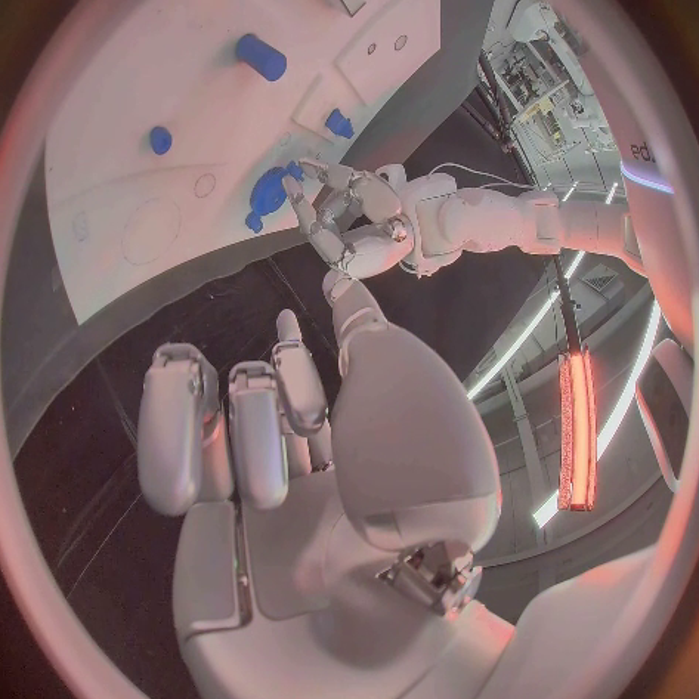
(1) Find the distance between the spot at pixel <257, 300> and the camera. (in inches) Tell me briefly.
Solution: Estimated at 34.0 inches.
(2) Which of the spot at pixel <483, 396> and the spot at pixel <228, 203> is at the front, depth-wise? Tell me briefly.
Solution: The nearer one is the spot at pixel <228, 203>.
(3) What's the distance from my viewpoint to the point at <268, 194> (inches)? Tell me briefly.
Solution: Looks like 8.4 inches.
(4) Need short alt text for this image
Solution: Fisheye view of a robot hand in the foreground while another robot hand touches a blue part on a white surface.
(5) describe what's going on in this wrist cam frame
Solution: A pale robot hand fills the foreground, and a second robot hand on an outstretched arm reaches for a blue part on a white board or tabletop. A few other blue pieces sit on the same surface. The floor is dark, and there are bright light strips and a glowing red-orange panel on the right.
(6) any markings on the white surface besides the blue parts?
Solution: Yes, it has faint circular outlines, including one big round one and some smaller ones.
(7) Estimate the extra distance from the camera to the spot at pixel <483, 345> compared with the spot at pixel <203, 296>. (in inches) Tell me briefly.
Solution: Around 7.4 inches deeper.
